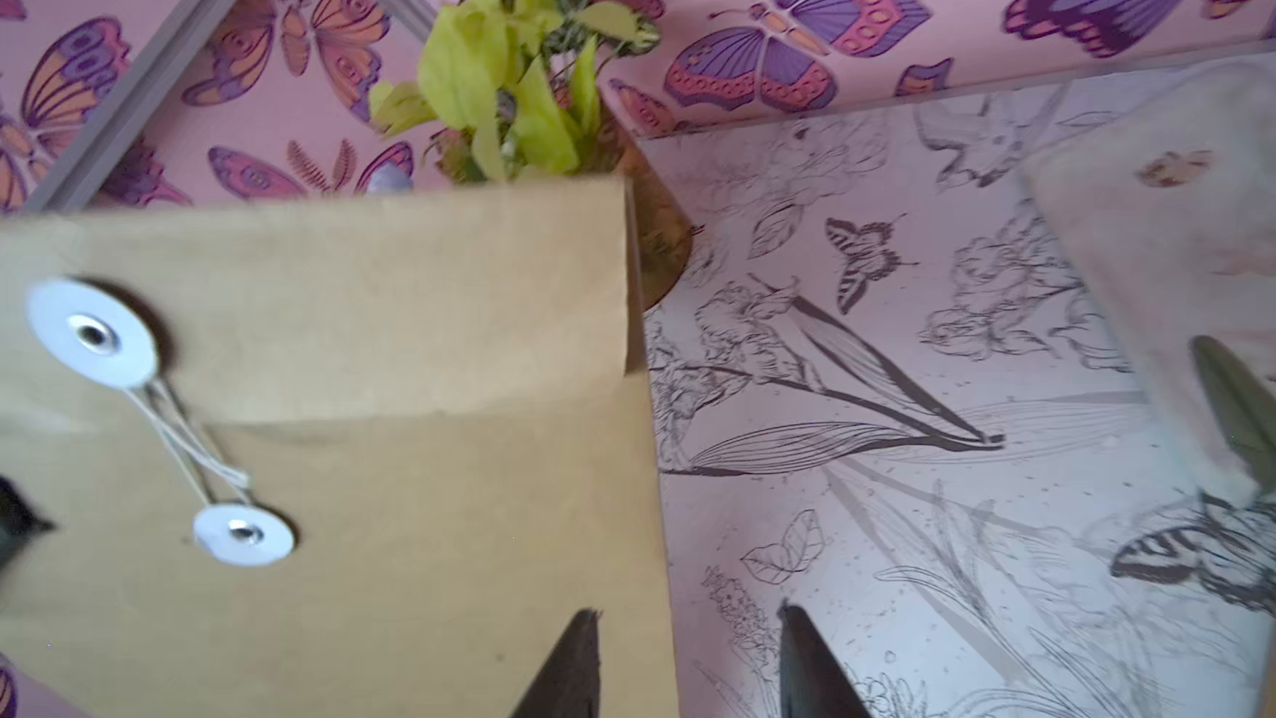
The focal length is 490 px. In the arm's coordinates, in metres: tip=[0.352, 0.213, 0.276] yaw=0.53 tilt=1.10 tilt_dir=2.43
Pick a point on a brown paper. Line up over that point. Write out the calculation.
Brown paper: at (400, 337)
Where the gripper would land: (931, 664)
Offset right in the image ≈ -0.042 m
Offset up in the image ≈ 0.051 m
Image right, in the arm's axes = (cos(yaw), sin(yaw)) = (cos(0.53), sin(0.53)) = (0.863, 0.506)
Image up, in the arm's axes = (-sin(yaw), cos(yaw)) = (-0.506, 0.863)
Move = offset right * image right + offset up * image up = -0.042 * (0.863, 0.506) + 0.051 * (-0.506, 0.863) = (-0.062, 0.023) m
New position = tip + move = (0.352, 0.213) + (-0.062, 0.023) = (0.290, 0.236) m
Distance to move = sqrt((-0.062)^2 + 0.023^2) = 0.066 m
Lined up already (within 0.02 m)? 0.066 >= 0.02, so no
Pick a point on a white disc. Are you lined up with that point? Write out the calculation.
White disc: at (244, 535)
Where the gripper would land: (931, 664)
Offset right in the image ≈ -0.125 m
Offset up in the image ≈ 0.024 m
Image right, in the arm's axes = (cos(yaw), sin(yaw)) = (cos(0.53), sin(0.53)) = (0.863, 0.506)
Image up, in the arm's axes = (-sin(yaw), cos(yaw)) = (-0.506, 0.863)
Move = offset right * image right + offset up * image up = -0.125 * (0.863, 0.506) + 0.024 * (-0.506, 0.863) = (-0.120, -0.043) m
New position = tip + move = (0.352, 0.213) + (-0.120, -0.043) = (0.232, 0.170) m
Distance to move = sqrt((-0.120)^2 + (-0.043)^2) = 0.127 m
Lined up (within 0.02 m)? 0.127 >= 0.02, so no
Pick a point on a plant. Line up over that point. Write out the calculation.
Plant: at (511, 46)
Where the gripper would land: (931, 664)
Offset right in the image ≈ -0.180 m
Offset up in the image ≈ 0.391 m
Image right, in the arm's axes = (cos(yaw), sin(yaw)) = (cos(0.53), sin(0.53)) = (0.863, 0.506)
Image up, in the arm's axes = (-sin(yaw), cos(yaw)) = (-0.506, 0.863)
Move = offset right * image right + offset up * image up = -0.180 * (0.863, 0.506) + 0.391 * (-0.506, 0.863) = (-0.353, 0.246) m
New position = tip + move = (0.352, 0.213) + (-0.353, 0.246) = (-0.001, 0.459) m
Distance to move = sqrt((-0.353)^2 + 0.246^2) = 0.430 m
Lined up already (within 0.02 m)? 0.430 >= 0.02, so no
